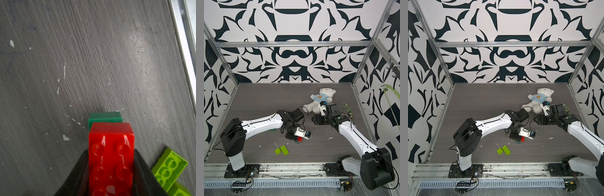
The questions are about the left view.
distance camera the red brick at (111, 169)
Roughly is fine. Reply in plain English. It's about 3 inches away.
